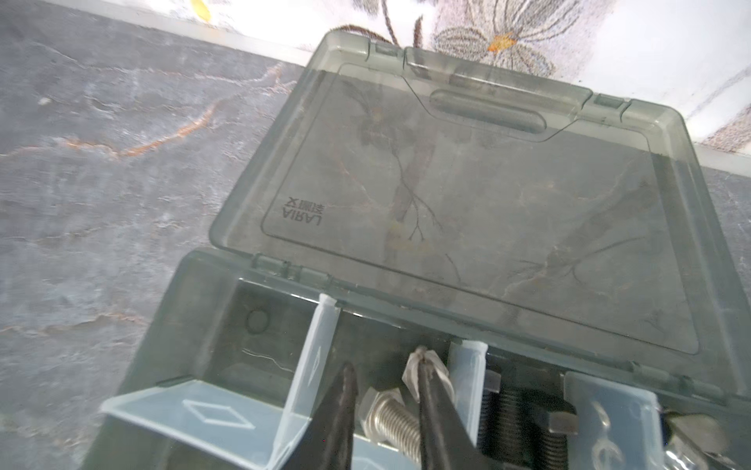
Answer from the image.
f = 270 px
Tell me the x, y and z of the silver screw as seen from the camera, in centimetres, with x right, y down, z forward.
(0.4, 8.9, 13.0)
